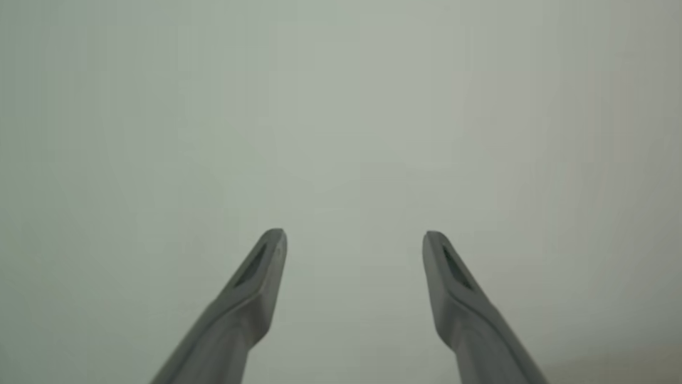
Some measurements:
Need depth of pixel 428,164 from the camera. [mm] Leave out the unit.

621

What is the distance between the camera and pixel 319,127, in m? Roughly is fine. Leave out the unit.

0.64

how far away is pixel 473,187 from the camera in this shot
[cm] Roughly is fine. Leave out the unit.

61

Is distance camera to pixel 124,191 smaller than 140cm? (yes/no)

Yes

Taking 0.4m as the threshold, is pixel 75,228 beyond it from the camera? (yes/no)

Yes

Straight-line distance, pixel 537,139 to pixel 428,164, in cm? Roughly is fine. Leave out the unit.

19

